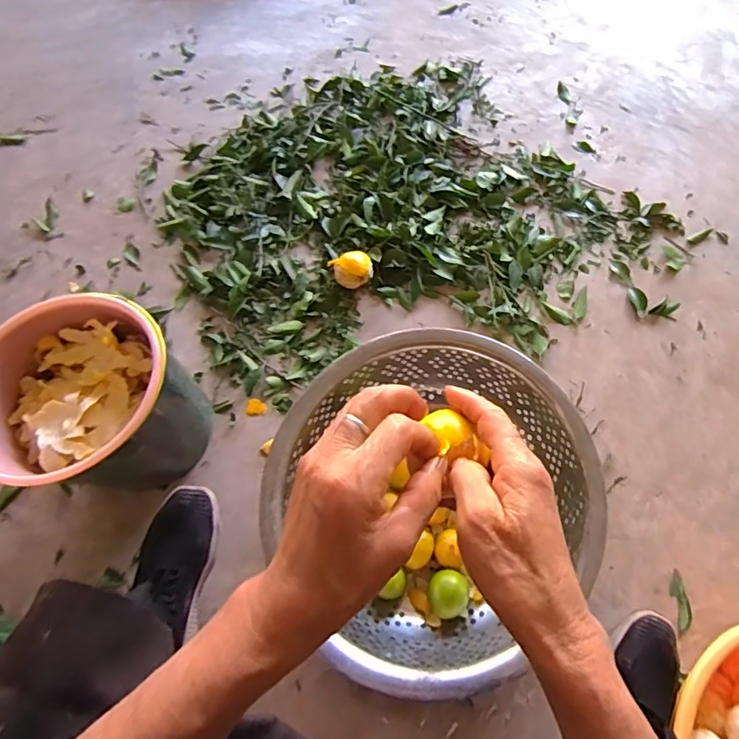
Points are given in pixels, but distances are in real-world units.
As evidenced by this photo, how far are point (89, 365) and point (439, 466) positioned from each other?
1.871 ft

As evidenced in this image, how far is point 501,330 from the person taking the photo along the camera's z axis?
0.852 meters

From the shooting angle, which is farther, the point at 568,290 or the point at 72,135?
the point at 72,135

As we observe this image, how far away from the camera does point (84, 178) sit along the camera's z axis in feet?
3.465

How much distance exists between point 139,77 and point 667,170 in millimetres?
1176

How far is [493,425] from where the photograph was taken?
29.8 centimetres

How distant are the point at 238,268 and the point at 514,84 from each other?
29.38 inches

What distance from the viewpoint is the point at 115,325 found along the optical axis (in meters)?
0.686

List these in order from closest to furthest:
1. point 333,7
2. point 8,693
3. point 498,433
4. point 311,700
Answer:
point 498,433, point 8,693, point 311,700, point 333,7

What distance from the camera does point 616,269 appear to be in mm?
869

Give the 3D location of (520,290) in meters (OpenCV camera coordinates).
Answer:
(0.277, -0.144, 0.873)

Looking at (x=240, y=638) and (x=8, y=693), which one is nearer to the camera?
(x=240, y=638)

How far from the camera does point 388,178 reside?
0.976 m

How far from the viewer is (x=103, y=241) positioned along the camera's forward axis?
998mm

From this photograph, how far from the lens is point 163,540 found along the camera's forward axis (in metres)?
0.706

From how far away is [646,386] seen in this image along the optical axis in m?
0.792

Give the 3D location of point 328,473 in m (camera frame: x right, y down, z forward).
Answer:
(-0.018, 0.048, 0.260)

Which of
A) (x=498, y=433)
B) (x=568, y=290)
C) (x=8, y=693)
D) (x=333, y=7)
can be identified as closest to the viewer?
(x=498, y=433)

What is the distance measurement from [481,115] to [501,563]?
103.2 cm

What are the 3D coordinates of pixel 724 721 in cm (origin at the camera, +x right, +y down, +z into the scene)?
(40.5, 39.3, 58.2)

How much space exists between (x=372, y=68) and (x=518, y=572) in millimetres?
1170

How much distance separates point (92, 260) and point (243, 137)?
1.234 ft

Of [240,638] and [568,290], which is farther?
[568,290]
